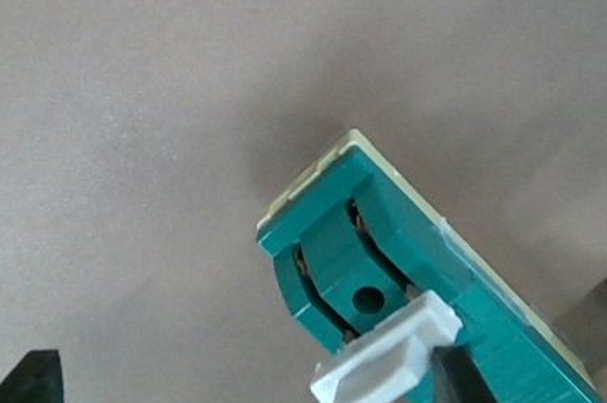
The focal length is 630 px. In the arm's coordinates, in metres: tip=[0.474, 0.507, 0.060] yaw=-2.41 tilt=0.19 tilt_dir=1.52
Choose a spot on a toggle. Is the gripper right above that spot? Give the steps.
Toggle: pixel (386, 368)
Where the gripper would land: (279, 256)
Offset right in the picture: about 0.035 m
Offset up in the picture: about 0.000 m
Picture right, in the arm's axes = (cos(yaw), sin(yaw)) = (cos(-2.41), sin(-2.41)) = (-0.744, -0.668)
Picture up, in the arm's axes = (-sin(yaw), cos(yaw)) = (0.668, -0.744)
Move = offset right * picture right + offset up * picture up = 0.035 * (-0.744, -0.668) + 0.000 * (0.668, -0.744) = (-0.026, -0.023) m
Target = tip + move = (0.474, 0.507) + (-0.026, -0.023) = (0.448, 0.484) m
Length of the move = sqrt((-0.026)^2 + (-0.023)^2) = 0.035 m
Lined up (within 0.02 m)? 0.035 >= 0.02, so no
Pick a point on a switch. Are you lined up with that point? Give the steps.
Switch: pixel (480, 298)
Where the gripper would land: (279, 256)
Offset right in the picture: about 0.064 m
Offset up in the picture: about 0.003 m
Picture right, in the arm's axes = (cos(yaw), sin(yaw)) = (cos(-2.41), sin(-2.41)) = (-0.744, -0.668)
Picture up, in the arm's axes = (-sin(yaw), cos(yaw)) = (0.668, -0.744)
Move = offset right * picture right + offset up * picture up = 0.064 * (-0.744, -0.668) + 0.003 * (0.668, -0.744) = (-0.046, -0.045) m
Target = tip + move = (0.474, 0.507) + (-0.046, -0.045) = (0.428, 0.462) m
Length of the move = sqrt((-0.046)^2 + (-0.045)^2) = 0.064 m
Lined up (within 0.02 m)? 0.064 >= 0.02, so no
